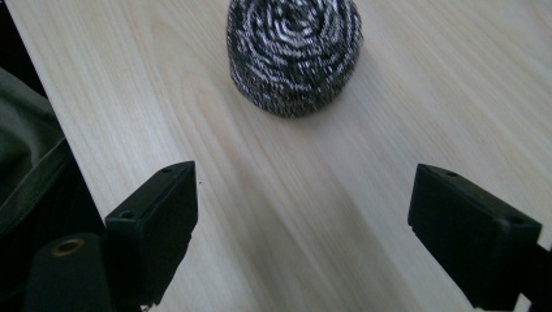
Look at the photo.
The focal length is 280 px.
What's the range from the camera to point (76, 226)? Report lengths in inches. Tell me briefly.
Estimated at 8.9 inches.
How far is point (524, 247) from where the picture was taken? Report lengths in inches. Answer in a sentence.
I'd say 2.4 inches.
Straight-line distance, point (150, 66) to point (116, 131)? Report lengths in inches. Answer in a sentence.
My estimate is 1.5 inches.
